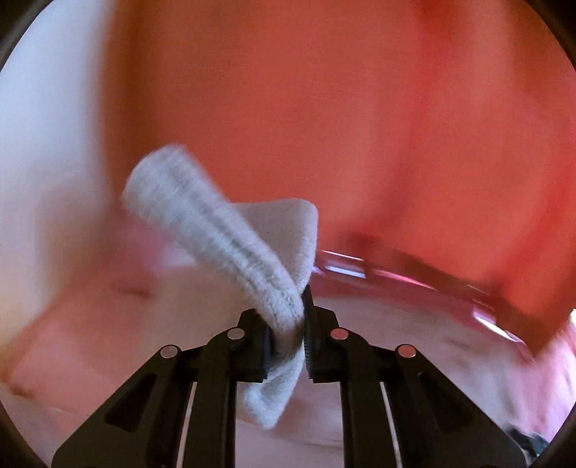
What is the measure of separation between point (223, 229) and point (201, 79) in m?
0.29

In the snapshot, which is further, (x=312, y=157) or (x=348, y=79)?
(x=312, y=157)

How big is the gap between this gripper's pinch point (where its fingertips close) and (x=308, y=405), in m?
0.18

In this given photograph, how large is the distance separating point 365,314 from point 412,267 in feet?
0.37

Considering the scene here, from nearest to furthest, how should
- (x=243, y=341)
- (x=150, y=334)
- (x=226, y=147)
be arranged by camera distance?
(x=243, y=341) → (x=150, y=334) → (x=226, y=147)

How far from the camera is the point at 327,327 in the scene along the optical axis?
8.2cm

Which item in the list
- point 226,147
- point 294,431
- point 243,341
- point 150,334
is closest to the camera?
point 243,341

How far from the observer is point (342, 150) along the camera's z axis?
25.5 centimetres

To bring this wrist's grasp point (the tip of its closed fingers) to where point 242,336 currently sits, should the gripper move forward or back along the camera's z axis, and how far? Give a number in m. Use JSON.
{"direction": "back", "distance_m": 0.056}

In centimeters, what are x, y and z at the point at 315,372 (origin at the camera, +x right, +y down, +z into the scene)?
(1.0, 4.5, 6.5)

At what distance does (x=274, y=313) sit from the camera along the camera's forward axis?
8.5cm

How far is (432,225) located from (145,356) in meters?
0.41

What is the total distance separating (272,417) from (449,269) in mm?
342

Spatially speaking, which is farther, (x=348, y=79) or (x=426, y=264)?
(x=426, y=264)

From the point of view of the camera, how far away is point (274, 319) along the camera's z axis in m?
0.09

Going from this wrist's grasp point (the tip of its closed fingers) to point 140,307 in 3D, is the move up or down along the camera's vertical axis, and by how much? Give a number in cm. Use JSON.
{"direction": "down", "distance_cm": 5.8}

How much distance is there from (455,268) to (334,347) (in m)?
0.34

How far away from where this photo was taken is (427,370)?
0.05 metres

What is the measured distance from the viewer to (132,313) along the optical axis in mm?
234

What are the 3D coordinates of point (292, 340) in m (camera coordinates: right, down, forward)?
(0.002, 0.043, 0.088)

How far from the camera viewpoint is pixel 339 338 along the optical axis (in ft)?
0.24

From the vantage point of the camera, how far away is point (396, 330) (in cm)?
28.9

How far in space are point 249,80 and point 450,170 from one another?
0.911 feet

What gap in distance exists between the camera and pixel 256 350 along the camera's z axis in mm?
71

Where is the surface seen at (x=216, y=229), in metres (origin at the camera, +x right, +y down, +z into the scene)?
(-0.026, -0.003, 0.079)

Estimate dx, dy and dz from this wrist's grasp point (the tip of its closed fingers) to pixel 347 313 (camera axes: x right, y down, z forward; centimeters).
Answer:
(9.0, 7.7, 18.4)

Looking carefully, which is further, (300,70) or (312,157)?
(312,157)
